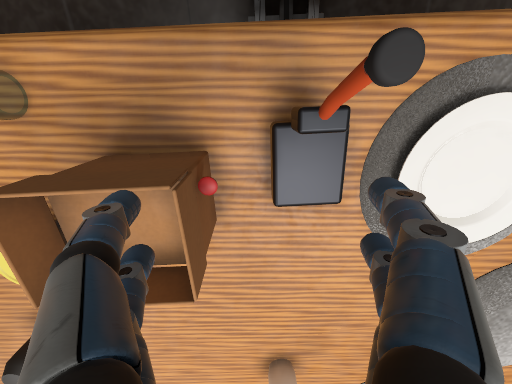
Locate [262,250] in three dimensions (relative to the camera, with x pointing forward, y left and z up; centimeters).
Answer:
(43.1, -1.3, -11.5)

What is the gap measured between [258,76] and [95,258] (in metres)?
0.32

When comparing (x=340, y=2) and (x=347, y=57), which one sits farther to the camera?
(x=340, y=2)

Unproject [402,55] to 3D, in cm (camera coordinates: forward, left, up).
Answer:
(11.7, -7.8, 7.3)

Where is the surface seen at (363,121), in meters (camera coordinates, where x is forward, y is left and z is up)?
(0.344, -0.169, 0.111)

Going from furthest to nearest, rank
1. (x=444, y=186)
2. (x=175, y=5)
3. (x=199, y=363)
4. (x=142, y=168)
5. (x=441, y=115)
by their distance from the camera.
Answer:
(x=175, y=5), (x=199, y=363), (x=444, y=186), (x=441, y=115), (x=142, y=168)

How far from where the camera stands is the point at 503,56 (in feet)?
1.02

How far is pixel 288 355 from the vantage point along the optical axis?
1.805ft

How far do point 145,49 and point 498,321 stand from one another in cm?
90.0

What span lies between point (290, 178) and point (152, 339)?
1.676 ft

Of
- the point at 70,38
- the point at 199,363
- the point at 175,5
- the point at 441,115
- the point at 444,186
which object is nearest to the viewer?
the point at 70,38

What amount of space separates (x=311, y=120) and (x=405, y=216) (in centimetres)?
18.5

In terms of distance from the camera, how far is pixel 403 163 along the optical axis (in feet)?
1.20

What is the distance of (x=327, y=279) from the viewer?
461 millimetres

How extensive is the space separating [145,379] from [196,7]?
119.0cm

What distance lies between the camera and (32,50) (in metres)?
0.30

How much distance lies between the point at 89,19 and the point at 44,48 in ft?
2.95

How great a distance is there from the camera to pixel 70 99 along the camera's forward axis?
32.4cm

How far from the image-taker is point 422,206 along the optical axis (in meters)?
0.09

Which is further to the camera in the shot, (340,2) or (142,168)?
(340,2)

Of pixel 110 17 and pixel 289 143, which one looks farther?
pixel 110 17

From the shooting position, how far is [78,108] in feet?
1.08

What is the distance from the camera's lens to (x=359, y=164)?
0.37m
